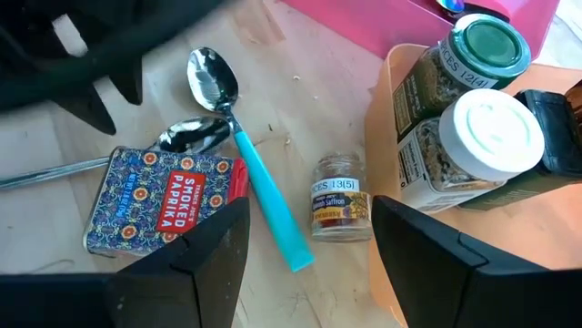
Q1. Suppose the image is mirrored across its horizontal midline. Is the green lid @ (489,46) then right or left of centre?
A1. right

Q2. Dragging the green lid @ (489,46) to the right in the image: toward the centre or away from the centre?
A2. away from the centre

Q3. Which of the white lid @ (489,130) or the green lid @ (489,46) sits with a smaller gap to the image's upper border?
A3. the green lid

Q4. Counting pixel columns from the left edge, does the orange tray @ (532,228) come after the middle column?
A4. yes

